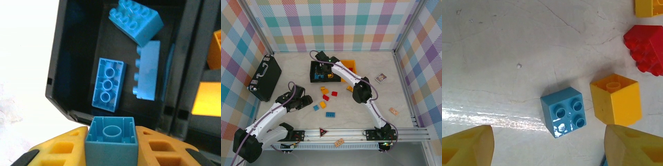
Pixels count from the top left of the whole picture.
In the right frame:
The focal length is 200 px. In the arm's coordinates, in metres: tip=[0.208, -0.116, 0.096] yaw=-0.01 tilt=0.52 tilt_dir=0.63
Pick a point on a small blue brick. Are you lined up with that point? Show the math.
Small blue brick: at (563, 112)
Where the gripper would land: (507, 89)
Error right in the picture ≈ 0.041 m
Error up in the picture ≈ -0.020 m
Picture right, in the arm's axes = (cos(yaw), sin(yaw)) = (cos(-0.01), sin(-0.01)) = (1.000, -0.010)
Picture up, in the arm's axes = (-sin(yaw), cos(yaw)) = (0.010, 1.000)
Move = error right × picture right + error up × picture up = 0.041 × (1.000, -0.010) + (-0.020) × (0.010, 1.000) = (0.041, -0.020) m
Goal = tip + move = (0.208, -0.116) + (0.041, -0.020) = (0.249, -0.136) m
Distance to move = √(0.041² + (-0.020)²) = 0.046 m
Lined up (within 0.02 m)? 0.046 ≥ 0.02, so no
